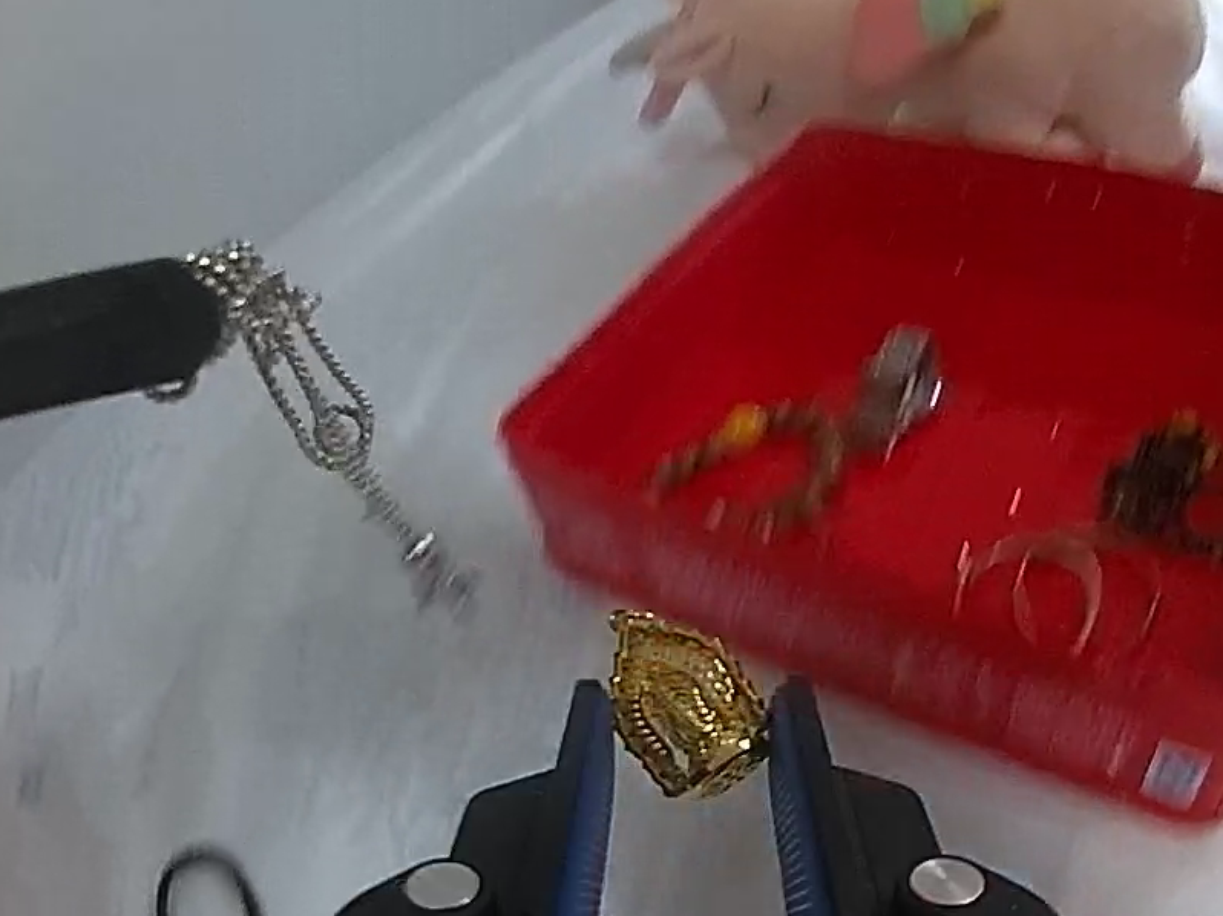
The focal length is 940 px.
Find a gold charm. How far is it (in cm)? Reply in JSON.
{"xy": [685, 703], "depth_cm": 12.3}
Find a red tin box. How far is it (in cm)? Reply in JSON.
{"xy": [1085, 302], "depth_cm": 38.6}
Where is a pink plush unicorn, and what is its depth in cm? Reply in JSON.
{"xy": [1000, 5], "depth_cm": 38.7}
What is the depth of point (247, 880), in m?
0.27
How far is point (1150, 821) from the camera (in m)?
0.23
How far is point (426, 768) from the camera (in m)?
0.29
